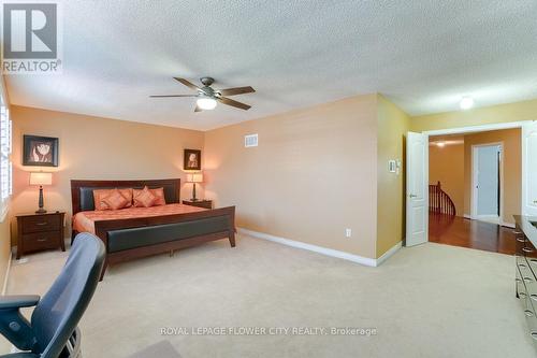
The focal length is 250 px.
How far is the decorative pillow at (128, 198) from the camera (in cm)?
503.9
